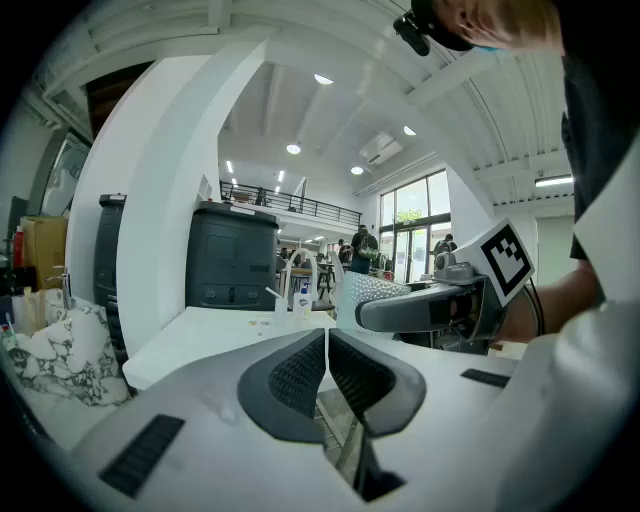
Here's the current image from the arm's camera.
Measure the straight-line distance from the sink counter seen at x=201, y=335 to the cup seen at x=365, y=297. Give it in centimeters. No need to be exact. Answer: About 58 cm apart.
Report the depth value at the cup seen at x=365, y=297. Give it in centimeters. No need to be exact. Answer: The camera is 14 cm from the cup seen at x=365, y=297.
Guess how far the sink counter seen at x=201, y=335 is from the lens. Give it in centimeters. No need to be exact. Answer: Roughly 40 cm.
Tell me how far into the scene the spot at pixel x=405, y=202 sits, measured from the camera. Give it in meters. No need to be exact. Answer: Its depth is about 5.47 m.
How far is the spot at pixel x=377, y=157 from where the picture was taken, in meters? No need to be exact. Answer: Roughly 4.69 m from the viewpoint.
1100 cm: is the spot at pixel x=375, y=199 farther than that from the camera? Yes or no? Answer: no
